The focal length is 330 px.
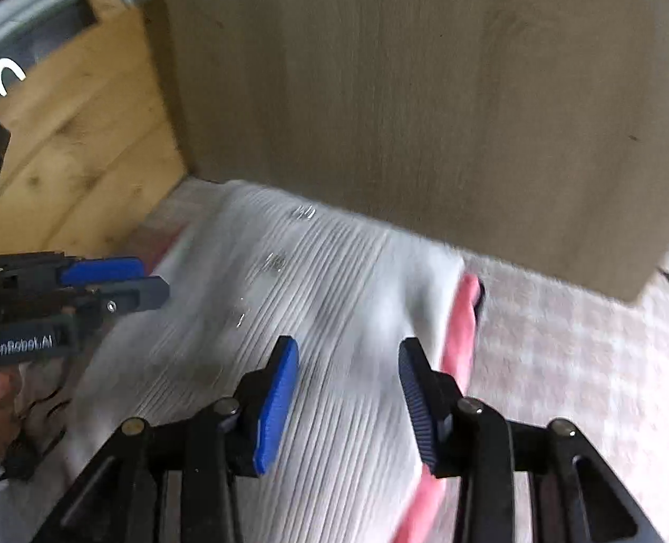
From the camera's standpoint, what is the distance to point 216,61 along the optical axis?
26.8 cm

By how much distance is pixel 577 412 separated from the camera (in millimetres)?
166

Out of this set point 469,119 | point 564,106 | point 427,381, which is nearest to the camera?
point 427,381

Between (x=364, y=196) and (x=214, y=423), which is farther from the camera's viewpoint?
(x=364, y=196)

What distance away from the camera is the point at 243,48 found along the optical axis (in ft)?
0.802

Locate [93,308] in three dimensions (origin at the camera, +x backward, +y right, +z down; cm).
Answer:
(-13.8, -13.0, 2.1)

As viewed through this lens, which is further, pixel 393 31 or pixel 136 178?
pixel 136 178

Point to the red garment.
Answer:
(460, 331)

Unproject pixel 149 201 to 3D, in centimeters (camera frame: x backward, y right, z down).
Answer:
(-36.4, -24.2, -8.8)

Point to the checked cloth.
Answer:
(610, 384)

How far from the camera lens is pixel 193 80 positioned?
11.72 inches

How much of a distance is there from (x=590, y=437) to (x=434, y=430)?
19.0 centimetres

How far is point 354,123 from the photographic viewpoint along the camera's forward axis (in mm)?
254

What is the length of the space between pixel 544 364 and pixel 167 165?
46.8cm

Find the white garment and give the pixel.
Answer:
(304,310)

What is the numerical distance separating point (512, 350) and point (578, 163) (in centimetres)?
14.9

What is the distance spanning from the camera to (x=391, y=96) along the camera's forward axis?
0.727 ft

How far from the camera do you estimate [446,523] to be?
147mm

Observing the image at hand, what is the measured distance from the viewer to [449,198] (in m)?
0.258
